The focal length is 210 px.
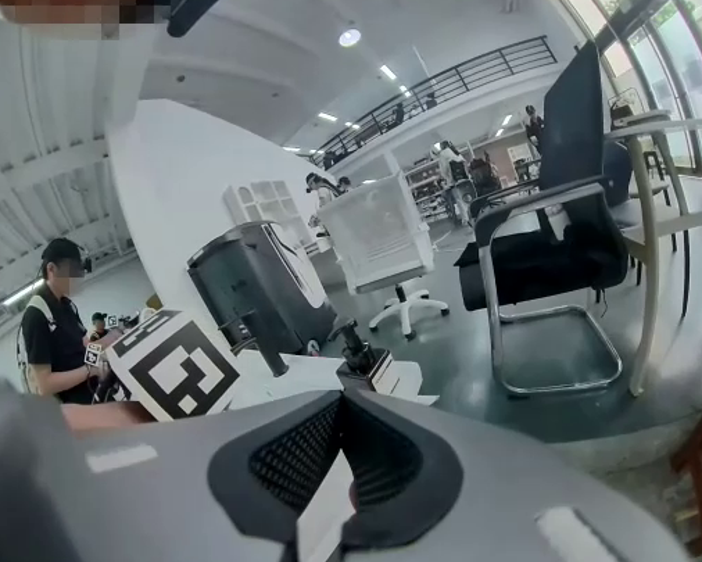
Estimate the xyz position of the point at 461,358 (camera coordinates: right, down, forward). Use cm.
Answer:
(49.6, 34.5, 84.6)

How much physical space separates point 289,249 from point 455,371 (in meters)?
1.347

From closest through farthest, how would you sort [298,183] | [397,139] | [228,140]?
[228,140] < [298,183] < [397,139]

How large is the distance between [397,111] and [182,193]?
536.8cm

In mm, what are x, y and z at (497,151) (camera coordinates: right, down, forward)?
(3956, -3483, 4496)

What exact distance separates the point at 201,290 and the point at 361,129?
242.60 inches

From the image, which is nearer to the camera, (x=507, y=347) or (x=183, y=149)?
(x=507, y=347)

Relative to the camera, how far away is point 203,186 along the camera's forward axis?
6.844ft

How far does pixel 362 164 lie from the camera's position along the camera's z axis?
536.9 centimetres

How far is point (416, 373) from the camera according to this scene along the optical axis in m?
0.315

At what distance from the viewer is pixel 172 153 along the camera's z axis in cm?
176.6

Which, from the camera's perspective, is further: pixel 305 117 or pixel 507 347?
pixel 305 117

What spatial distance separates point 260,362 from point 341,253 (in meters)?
0.724

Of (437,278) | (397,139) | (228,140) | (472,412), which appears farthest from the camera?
(397,139)

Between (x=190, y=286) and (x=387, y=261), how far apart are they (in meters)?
1.345

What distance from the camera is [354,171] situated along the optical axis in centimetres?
558.7

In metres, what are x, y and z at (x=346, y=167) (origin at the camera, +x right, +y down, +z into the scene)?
(-0.124, -3.291, 5.626)

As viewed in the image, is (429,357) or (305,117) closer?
(429,357)

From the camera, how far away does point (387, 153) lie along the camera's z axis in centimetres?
495.3

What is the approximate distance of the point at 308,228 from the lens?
10.956 feet

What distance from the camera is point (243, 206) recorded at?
2.409m

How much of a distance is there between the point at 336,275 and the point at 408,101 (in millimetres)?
5094

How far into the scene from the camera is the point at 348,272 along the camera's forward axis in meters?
1.178
